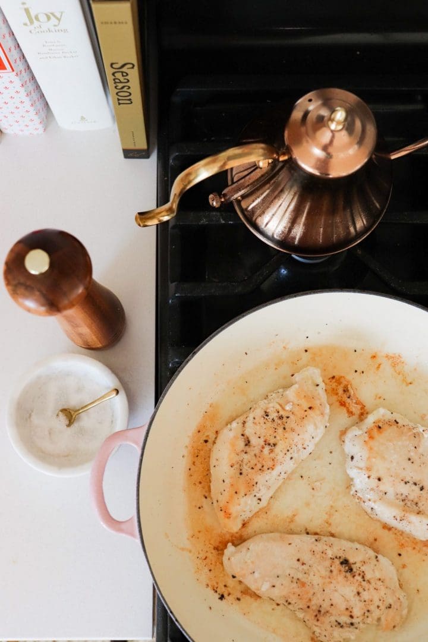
Q: What distance is the brass kettle handle located at <206, 172> from the camera at? Report lengths in cm. Use a full sentence.
A: The brass kettle handle located at <206, 172> lies at roughly 65.2 cm from the camera.
Q: Is the wooden pepper mill located at <63, 288> or is the gold spoon located at <91, 403> the farther one from the camera? Use a full sentence.
A: Of the wooden pepper mill located at <63, 288> and the gold spoon located at <91, 403>, the one with the larger depth is the gold spoon.
Q: In terms of depth, which comes first from the camera: the kettle lid located at <330, 133> or the chicken breast located at <266, 447>? Use a full sentence.
A: Checking the kettle lid located at <330, 133> against the chicken breast located at <266, 447>, the one with less depth is the kettle lid.
Q: Checking: how far is the pink pan handle located at <98, 476> from my camera right now? Report lengths in cm. Use a full sentence.
A: The camera is separated from the pink pan handle located at <98, 476> by 73.7 cm.
Q: Find out if the spot at <186, 85> is farther than 150 cm from the camera
A: No
Q: Estimate the camera's range to the spot at <84, 416>. Report lengths in cm. Use a full sentence.
A: Seen from the camera, the spot at <84, 416> lies at a depth of 79.8 cm.
Q: Has the spot at <126, 213> got more than 50 cm of space between it and the camera?
A: Yes
Q: What's the depth of the spot at <383, 41> in this frame? Report lengths in cm. Use a full sentence.
A: From where the picture was taken, the spot at <383, 41> is about 85.4 cm away.
